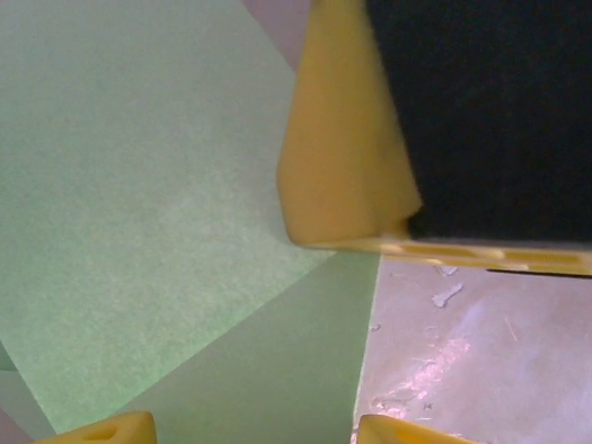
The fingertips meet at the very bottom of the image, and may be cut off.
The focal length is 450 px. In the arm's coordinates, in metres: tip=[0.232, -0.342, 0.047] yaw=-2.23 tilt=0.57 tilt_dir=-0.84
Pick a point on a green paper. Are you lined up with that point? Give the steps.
Green paper: at (254, 416)
Going straight down, the gripper lands at: (255, 432)
Offset right in the picture ≈ 0.000 m
Offset up in the picture ≈ 0.004 m
Picture right, in the arm's axes = (cos(yaw), sin(yaw)) = (cos(-2.23), sin(-2.23)) = (-0.612, -0.790)
Picture up, in the arm's axes = (-sin(yaw), cos(yaw)) = (0.790, -0.612)
Move = offset right × picture right + offset up × picture up = 0.000 × (-0.612, -0.790) + 0.004 × (0.790, -0.612) = (0.003, -0.002) m
New position = tip + move = (0.232, -0.342) + (0.003, -0.002) = (0.235, -0.344) m
Length of the move = √(0.003² + (-0.002)²) = 0.004 m
Lined up (within 0.02 m)? 0.004 < 0.02, so yes
